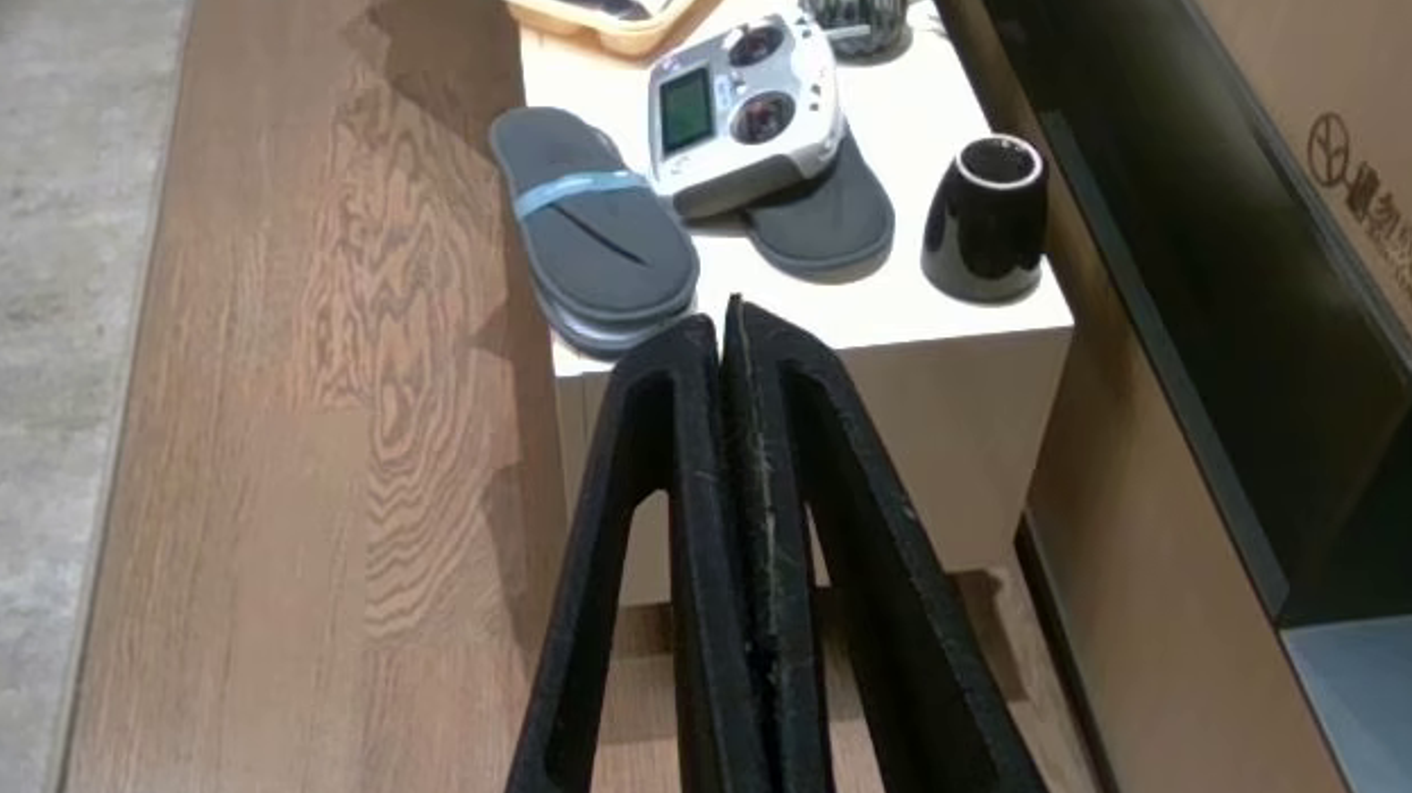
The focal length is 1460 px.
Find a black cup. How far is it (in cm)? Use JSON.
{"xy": [989, 202], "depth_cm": 105.2}
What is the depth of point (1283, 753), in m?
0.95
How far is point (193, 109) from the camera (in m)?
1.95
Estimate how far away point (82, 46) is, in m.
2.06
